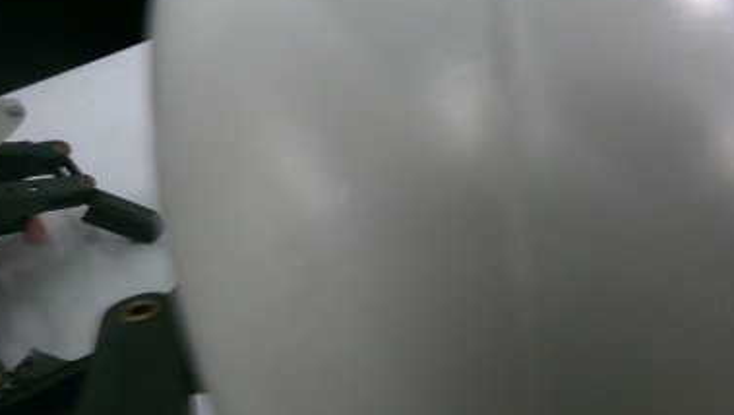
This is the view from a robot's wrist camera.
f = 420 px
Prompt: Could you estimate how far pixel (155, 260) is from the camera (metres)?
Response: about 0.242 m

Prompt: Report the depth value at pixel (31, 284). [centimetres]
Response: about 23.1 cm

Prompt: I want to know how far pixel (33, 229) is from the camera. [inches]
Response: about 8.7 in

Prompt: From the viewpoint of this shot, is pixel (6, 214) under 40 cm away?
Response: yes

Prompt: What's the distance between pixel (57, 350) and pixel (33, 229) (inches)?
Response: about 2.6 in

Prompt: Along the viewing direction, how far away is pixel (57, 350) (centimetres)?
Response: about 21.0 cm

